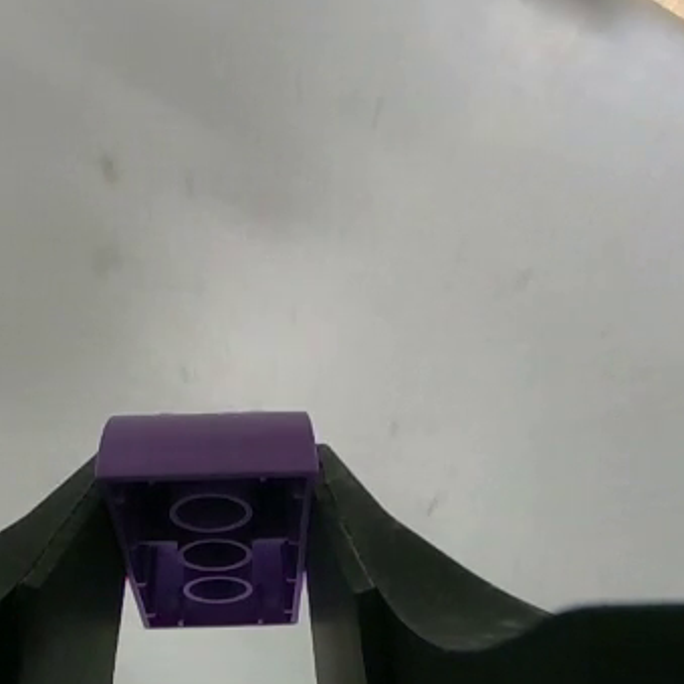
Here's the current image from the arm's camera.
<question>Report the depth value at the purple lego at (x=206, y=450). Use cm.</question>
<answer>12.9</answer>
